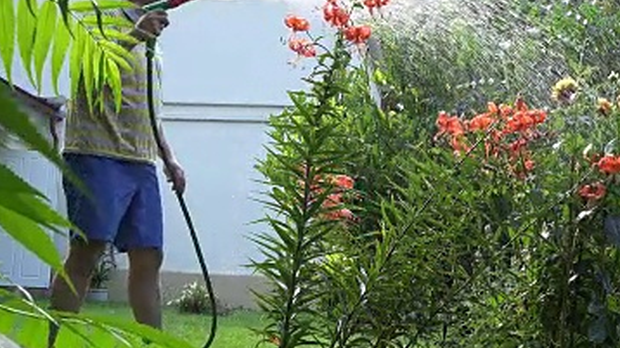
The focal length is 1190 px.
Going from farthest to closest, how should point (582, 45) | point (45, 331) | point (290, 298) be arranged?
point (582, 45) → point (290, 298) → point (45, 331)

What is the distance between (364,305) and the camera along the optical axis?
385 centimetres

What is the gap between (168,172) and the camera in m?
4.62

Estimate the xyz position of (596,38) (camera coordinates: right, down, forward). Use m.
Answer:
(1.47, -0.69, 6.08)

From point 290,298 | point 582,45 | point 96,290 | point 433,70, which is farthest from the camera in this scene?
point 96,290

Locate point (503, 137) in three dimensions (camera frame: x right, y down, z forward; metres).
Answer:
(0.68, -0.13, 4.21)

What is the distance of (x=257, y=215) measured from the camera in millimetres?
14103

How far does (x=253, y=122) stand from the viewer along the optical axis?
14813mm

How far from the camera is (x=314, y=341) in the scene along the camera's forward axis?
3.96 m

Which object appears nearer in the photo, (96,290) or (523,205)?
(523,205)

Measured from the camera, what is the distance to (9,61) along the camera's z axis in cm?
112

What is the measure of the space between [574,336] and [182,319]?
6.41m

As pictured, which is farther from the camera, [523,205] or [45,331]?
[523,205]

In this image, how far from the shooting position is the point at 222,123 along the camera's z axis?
48.8ft

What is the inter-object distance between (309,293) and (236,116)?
11035mm

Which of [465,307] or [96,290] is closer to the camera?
[465,307]

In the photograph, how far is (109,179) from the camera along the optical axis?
4.42 m

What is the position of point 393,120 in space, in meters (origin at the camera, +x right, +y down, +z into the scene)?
(0.36, -0.23, 5.06)

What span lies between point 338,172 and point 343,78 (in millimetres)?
313

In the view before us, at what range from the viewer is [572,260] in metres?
4.41

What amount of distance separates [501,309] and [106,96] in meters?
1.70

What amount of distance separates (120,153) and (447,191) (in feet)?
4.27

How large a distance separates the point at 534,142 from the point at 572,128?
161 millimetres
